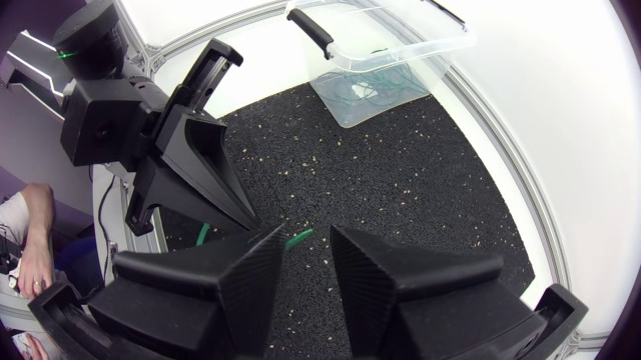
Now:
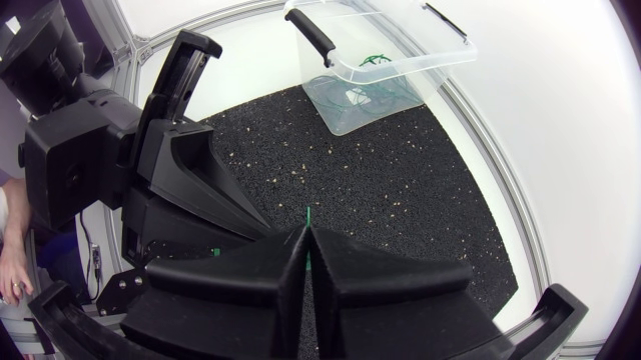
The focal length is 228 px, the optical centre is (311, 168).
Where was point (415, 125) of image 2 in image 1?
[422, 115]
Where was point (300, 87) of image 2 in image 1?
[308, 84]
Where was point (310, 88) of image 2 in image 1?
[318, 85]
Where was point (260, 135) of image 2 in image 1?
[272, 131]
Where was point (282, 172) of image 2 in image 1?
[294, 165]
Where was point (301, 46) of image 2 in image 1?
[305, 44]
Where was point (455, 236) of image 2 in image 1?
[467, 223]
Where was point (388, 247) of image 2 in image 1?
[399, 235]
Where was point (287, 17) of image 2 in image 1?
[289, 17]
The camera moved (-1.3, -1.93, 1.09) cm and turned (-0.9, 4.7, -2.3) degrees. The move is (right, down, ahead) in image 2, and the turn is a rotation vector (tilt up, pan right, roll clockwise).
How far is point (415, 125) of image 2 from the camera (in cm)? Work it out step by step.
Same point in image 1: (422, 115)
Lens distortion: too large to triangulate
Depth by eye ≈ 40.6 cm
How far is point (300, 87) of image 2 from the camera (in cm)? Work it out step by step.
Same point in image 1: (308, 84)
Lens distortion: small
Without the rotation = (308, 84) rotated by (0.9, -4.7, 2.3) degrees = (293, 79)
Shift in y = 79 − 87 = -8 px, too small to triangulate
Depth by eye ≈ 42.1 cm
